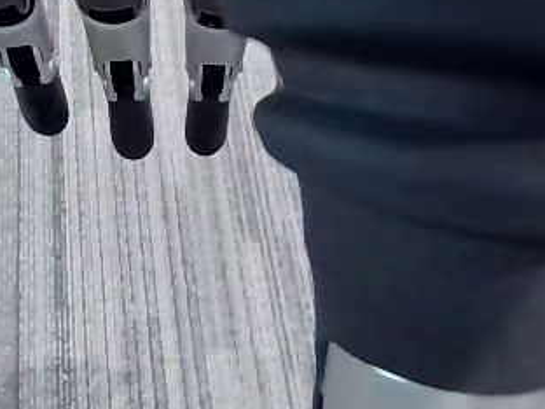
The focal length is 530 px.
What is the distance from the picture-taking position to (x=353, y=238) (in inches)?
2.37

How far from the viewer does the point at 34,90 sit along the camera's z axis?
5.83 inches

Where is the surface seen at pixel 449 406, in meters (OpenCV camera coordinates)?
(0.021, 0.024, 0.064)

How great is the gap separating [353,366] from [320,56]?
38mm

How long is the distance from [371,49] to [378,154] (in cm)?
1.0

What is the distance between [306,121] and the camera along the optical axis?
5.9 cm

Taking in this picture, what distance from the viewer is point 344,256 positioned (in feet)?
0.203

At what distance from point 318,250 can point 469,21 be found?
3.1 cm

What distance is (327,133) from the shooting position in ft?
0.188

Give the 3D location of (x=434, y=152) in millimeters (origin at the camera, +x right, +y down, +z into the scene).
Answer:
(15, -5, 52)

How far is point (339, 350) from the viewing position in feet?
0.224

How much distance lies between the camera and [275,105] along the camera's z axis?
0.210ft

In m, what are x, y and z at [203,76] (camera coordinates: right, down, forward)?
(-0.020, -0.037, 0.150)

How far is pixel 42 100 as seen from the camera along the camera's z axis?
15.4 cm

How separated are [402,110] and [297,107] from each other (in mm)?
12

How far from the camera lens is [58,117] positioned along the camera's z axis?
0.541 ft
